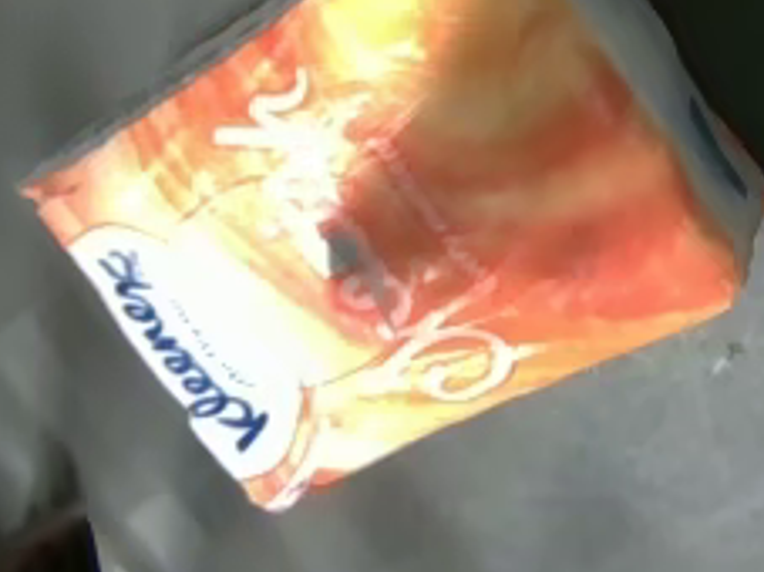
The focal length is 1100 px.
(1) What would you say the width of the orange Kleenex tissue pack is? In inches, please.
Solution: roughly 1.9 inches
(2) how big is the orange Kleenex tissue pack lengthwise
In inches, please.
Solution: roughly 2.9 inches
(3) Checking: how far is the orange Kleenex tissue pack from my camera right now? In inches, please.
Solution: roughly 4.3 inches
